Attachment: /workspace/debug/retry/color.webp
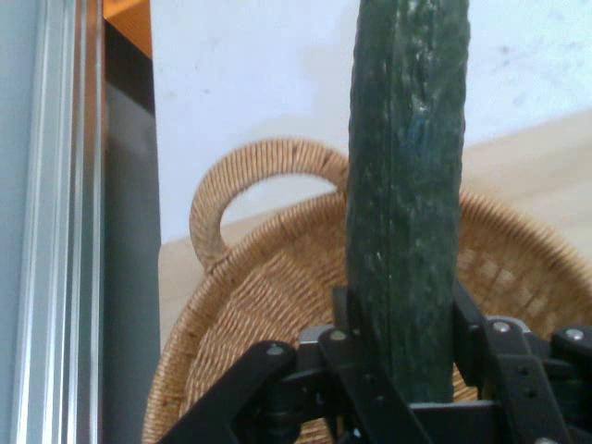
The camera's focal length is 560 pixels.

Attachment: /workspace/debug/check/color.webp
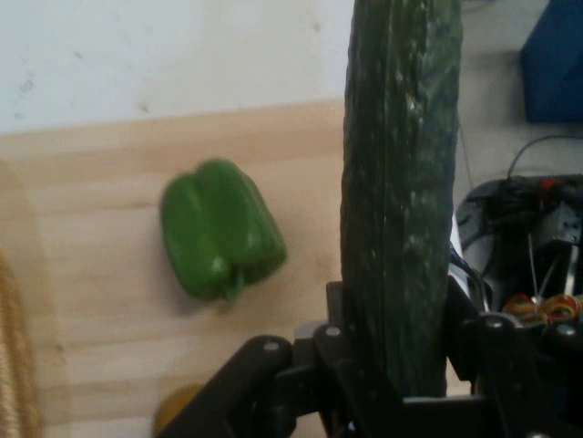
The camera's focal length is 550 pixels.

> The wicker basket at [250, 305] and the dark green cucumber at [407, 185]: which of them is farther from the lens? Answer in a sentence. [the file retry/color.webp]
Measured from the camera, the farther of the wicker basket at [250, 305] and the dark green cucumber at [407, 185] is the wicker basket.
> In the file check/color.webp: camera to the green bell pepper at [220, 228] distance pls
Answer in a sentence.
The estimated depth of the green bell pepper at [220, 228] from the camera is 0.328 metres.
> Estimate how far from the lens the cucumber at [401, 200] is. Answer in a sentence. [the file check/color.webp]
The depth of the cucumber at [401, 200] is 0.149 metres.
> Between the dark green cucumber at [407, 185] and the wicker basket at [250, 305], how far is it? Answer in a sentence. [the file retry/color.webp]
The segment joining the wicker basket at [250, 305] and the dark green cucumber at [407, 185] has a length of 0.223 metres.
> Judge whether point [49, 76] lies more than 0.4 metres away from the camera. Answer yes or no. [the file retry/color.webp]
yes
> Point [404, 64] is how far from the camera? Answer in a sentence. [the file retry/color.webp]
The range from the camera to point [404, 64] is 0.146 metres.
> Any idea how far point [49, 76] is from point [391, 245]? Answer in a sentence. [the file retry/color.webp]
From point [49, 76] to point [391, 245] it is 0.530 metres.
